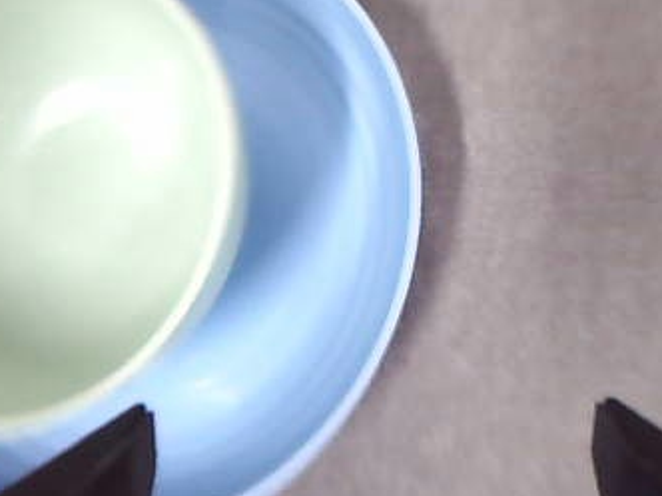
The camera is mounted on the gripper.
which is nearer, the surface at (4, 405) or the surface at (120, 48)
surface at (4, 405)
How far off is the surface at (262, 206) from whoever took this picture (inches)? Leave out the unit.
11.5
How far off is the surface at (198, 200) from whoever took this picture (inches)? Leave out the unit.
11.8
Estimate the camera's range to the surface at (296, 122). (Unit: inches) Leave out the unit.
11.6
I want to know how far the surface at (220, 477) is from the camera. (Unit: inches) Leave out the unit.
10.7
How far off is the surface at (337, 385) from whoever took this picture (inches)? Leave out the unit.
10.4
